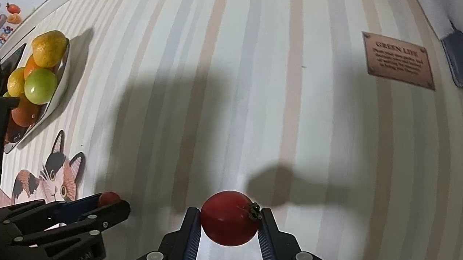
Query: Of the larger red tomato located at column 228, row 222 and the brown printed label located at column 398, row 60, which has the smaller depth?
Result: Should be the larger red tomato.
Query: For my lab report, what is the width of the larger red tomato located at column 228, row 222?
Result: About 32 millimetres, judging by the image.
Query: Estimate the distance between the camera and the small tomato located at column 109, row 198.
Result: Around 185 millimetres.
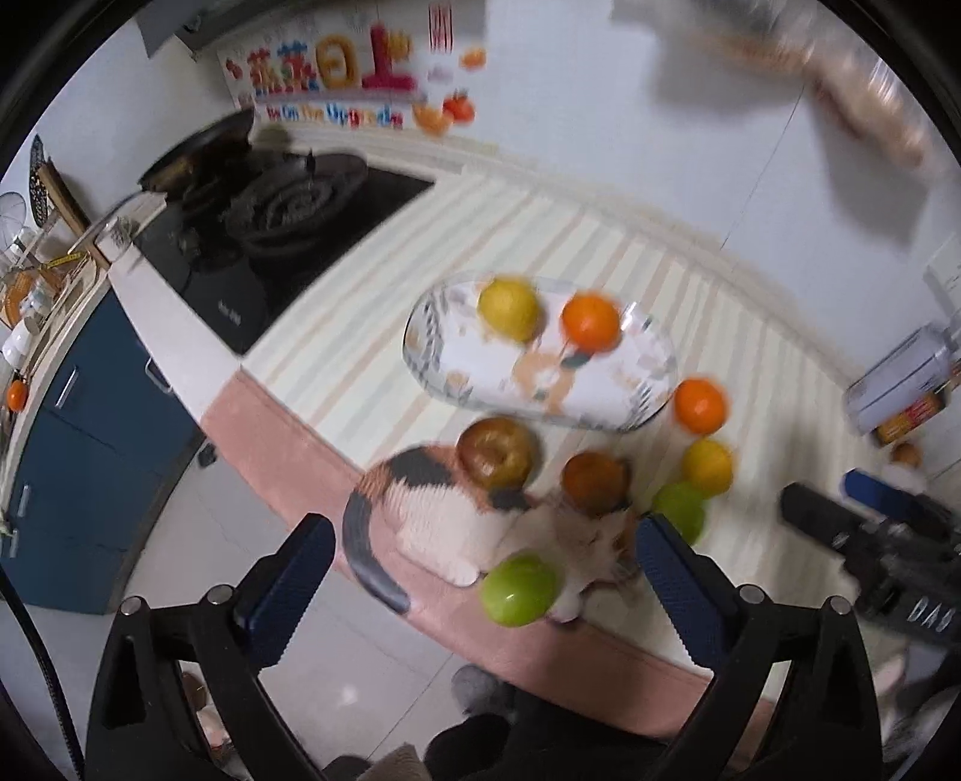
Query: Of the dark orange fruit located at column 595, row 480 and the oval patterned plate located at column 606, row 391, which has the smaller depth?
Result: Should be the dark orange fruit.
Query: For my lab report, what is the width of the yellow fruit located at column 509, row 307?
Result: About 64 millimetres, judging by the image.
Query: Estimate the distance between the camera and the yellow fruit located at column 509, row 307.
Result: Around 339 millimetres.
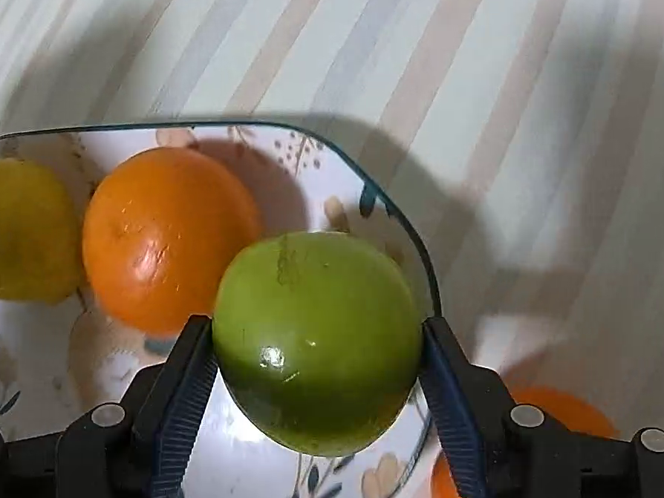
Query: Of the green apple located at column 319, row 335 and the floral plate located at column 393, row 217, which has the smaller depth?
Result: Should be the green apple.
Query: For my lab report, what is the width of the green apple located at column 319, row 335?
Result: About 48 millimetres, judging by the image.
